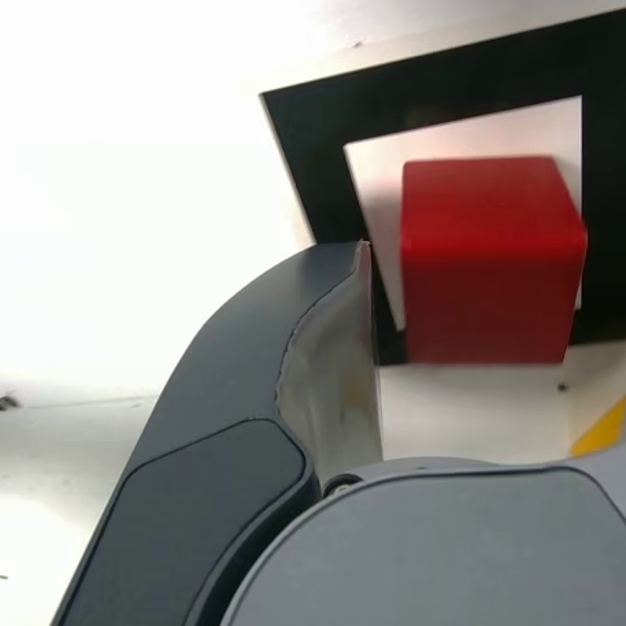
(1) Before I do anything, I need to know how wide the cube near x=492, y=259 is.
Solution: Roughly 0.040 m.
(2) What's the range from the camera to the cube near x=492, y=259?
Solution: Roughly 0.117 m.
